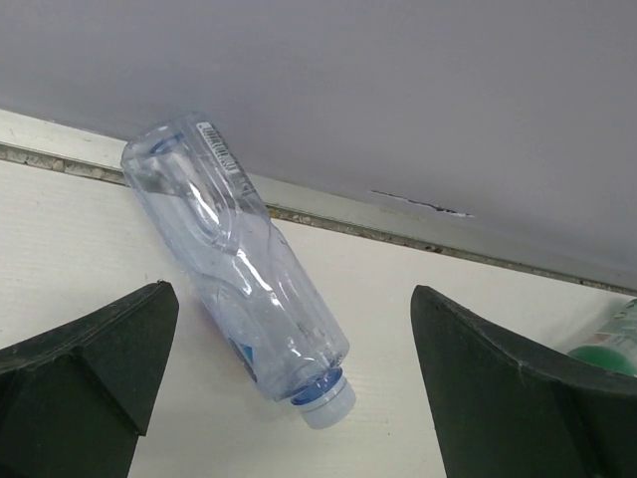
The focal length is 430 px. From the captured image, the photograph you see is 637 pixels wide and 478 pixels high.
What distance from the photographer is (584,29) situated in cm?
18.7

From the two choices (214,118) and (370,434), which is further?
(370,434)

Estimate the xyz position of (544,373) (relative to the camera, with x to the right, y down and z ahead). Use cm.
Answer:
(3.8, 2.3, 7.4)

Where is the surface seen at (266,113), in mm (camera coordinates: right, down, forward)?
(-30, -71, 243)

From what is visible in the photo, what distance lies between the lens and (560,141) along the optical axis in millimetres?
273

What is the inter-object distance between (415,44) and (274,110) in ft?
0.275

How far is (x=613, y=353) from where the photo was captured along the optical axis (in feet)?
1.150

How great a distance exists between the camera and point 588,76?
0.214 metres

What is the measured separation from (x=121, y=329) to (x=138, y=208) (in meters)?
0.155

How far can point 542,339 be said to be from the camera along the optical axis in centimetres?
39.4

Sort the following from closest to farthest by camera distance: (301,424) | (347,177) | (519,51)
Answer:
(519,51)
(301,424)
(347,177)

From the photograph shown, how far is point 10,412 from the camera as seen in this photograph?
0.066 m

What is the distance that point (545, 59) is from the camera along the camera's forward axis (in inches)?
8.02

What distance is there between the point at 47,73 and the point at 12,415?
0.200 meters

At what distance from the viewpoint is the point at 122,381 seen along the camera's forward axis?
0.348 ft

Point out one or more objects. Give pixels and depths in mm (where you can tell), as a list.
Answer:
- clear bottle (231, 249)
- grey back wall (376, 90): 226 mm

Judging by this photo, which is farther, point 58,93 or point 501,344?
point 58,93

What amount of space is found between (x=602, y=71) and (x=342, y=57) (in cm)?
12.6
